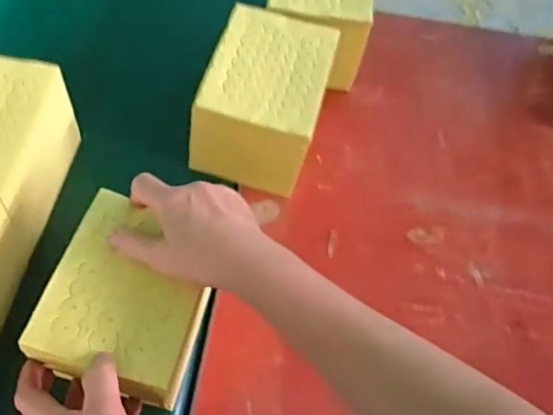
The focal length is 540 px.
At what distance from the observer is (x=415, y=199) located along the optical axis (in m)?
0.66

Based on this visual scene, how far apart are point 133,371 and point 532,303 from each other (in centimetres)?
42.6

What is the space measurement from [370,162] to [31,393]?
46.5 centimetres

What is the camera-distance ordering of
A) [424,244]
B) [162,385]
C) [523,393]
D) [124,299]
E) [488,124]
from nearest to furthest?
[162,385]
[124,299]
[523,393]
[424,244]
[488,124]

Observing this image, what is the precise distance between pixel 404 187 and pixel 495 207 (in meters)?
0.10

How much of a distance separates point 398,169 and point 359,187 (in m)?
0.06

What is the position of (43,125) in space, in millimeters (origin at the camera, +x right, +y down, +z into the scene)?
(-231, -82, 517)

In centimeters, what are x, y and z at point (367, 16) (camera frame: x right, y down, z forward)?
(9.6, -20.9, 64.6)

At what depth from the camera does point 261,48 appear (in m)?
0.60

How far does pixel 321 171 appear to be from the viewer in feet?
2.16

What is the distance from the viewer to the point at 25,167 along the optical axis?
1.608ft

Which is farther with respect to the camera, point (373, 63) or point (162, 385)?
point (373, 63)

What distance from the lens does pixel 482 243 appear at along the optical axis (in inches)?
24.89

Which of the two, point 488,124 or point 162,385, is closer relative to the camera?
point 162,385

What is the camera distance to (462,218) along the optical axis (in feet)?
2.12

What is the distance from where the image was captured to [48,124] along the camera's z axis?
52.7 centimetres

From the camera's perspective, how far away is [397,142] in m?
0.71

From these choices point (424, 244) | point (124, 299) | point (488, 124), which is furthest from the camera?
point (488, 124)

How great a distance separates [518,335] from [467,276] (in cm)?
7.5

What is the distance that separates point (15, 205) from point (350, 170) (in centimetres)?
38.1

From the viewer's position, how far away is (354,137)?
697mm

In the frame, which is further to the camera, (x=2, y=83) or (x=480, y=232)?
(x=480, y=232)

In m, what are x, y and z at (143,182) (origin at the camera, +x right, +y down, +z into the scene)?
(-0.111, -0.020, 0.440)
